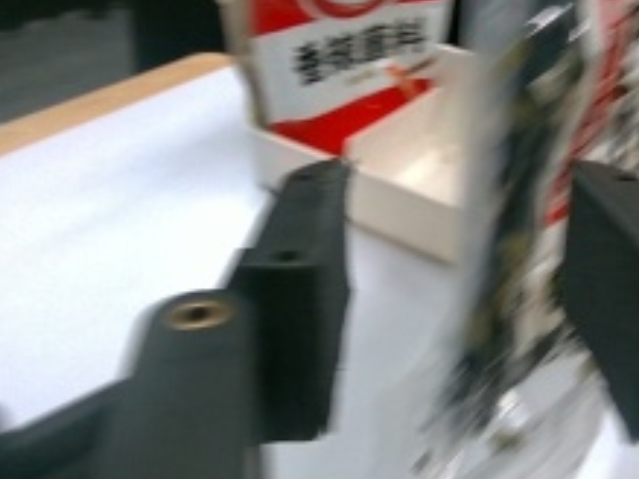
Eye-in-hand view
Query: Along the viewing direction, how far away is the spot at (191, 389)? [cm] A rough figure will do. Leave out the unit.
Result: 7
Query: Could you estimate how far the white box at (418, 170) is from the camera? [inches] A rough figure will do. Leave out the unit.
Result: 20
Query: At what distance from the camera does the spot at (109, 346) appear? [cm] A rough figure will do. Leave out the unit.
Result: 34
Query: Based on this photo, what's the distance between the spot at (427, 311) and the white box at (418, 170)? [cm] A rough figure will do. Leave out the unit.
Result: 16
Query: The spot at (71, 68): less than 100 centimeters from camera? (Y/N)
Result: N
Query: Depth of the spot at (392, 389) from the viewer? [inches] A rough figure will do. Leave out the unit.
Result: 13
